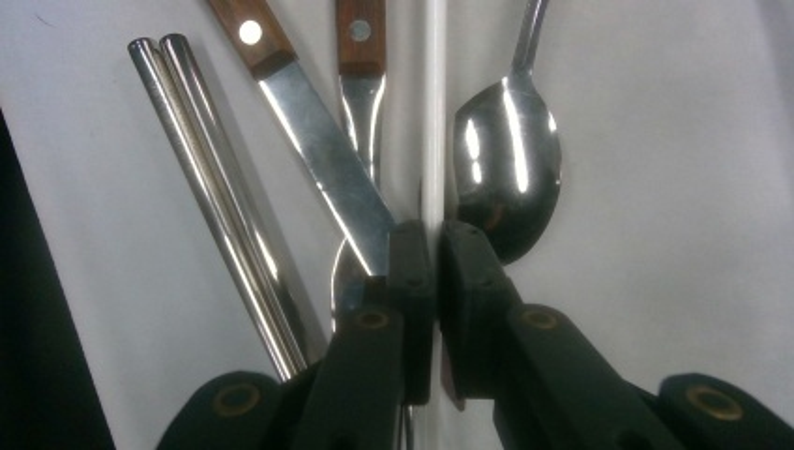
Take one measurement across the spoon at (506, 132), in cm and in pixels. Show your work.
Actual size ≈ 2.7 cm
Opposite edges: (454, 132), (555, 132)
Apparent size = 555 - 454 = 101 px
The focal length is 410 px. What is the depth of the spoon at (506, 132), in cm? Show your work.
Distance from the camera = focal length * actual size / apparent size = 410 * 2.7 / 101 = 11.0 cm
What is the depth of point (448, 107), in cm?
11.4
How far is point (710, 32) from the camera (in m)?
0.122
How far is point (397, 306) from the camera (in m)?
0.074
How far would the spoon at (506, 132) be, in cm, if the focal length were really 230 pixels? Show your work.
Distance from the camera = focal length * actual size / apparent size = 230 * 2.7 / 101 = 6.1 cm
